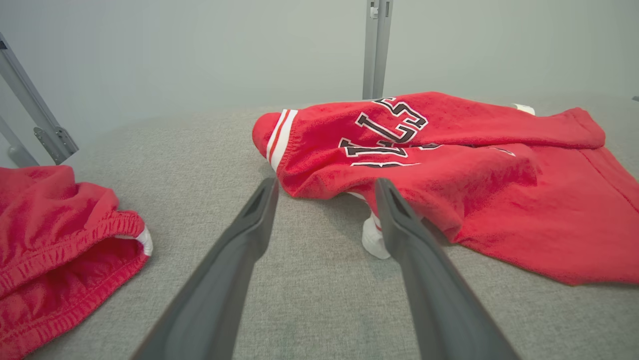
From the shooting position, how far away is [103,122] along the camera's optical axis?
2.443ft

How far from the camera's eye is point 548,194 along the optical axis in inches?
8.79

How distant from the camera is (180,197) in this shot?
246 mm

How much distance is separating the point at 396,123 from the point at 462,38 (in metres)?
0.634

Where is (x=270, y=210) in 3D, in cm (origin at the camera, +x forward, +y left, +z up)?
(9.2, 1.9, -1.4)

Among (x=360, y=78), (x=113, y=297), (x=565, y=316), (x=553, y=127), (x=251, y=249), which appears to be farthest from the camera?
(x=360, y=78)

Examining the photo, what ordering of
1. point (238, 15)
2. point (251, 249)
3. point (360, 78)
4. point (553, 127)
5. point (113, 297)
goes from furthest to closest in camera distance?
point (360, 78) → point (238, 15) → point (553, 127) → point (113, 297) → point (251, 249)

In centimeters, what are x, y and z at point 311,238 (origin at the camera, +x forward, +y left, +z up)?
(20.2, 0.7, -5.4)

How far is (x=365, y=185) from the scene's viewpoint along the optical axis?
7.50 inches

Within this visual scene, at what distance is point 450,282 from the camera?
6.3 cm

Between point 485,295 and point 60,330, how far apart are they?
11.09 inches

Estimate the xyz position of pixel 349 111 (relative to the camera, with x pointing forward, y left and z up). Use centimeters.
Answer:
(23.2, -2.8, 5.8)

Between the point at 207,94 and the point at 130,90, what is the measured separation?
0.724 feet

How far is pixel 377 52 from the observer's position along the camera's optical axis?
69.3 centimetres

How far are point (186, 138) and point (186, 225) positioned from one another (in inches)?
6.87

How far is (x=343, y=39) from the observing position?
659mm

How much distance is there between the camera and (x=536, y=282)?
0.551 feet

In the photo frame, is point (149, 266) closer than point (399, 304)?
No

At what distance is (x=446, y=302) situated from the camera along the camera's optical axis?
6.0 centimetres

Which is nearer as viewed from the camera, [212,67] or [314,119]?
[314,119]

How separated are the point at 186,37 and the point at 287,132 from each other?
23.67 inches

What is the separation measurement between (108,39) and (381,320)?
86.7cm

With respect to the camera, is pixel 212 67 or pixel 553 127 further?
pixel 212 67
